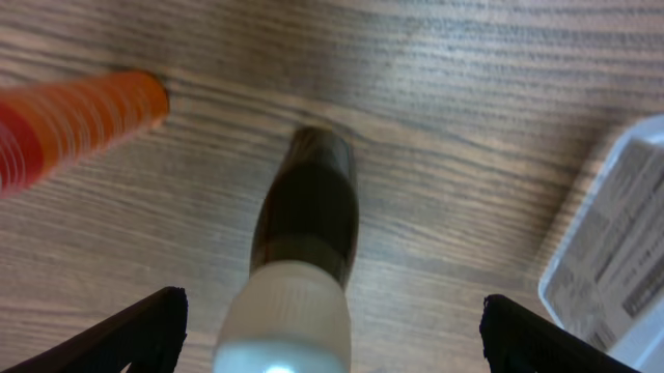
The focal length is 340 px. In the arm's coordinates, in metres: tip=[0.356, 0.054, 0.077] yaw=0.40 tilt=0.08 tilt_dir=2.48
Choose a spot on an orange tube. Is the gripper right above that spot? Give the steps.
Orange tube: at (67, 118)
Spot straight below the gripper: (338, 191)
Offset right in the picture ≈ -0.081 m
Offset up in the picture ≈ 0.047 m
Picture right, in the arm's axes = (cos(yaw), sin(yaw)) = (cos(0.40), sin(0.40)) = (0.921, 0.389)
Picture up, in the arm's axes = (-sin(yaw), cos(yaw)) = (-0.389, 0.921)
Move = offset right × picture right + offset up × picture up = -0.081 × (0.921, 0.389) + 0.047 × (-0.389, 0.921) = (-0.093, 0.012) m
Goal = tip + move = (0.356, 0.054) + (-0.093, 0.012) = (0.263, 0.066) m
Distance to move = √((-0.093)² + 0.012²) = 0.094 m
Lined up (within 0.02 m)? 0.094 ≥ 0.02, so no
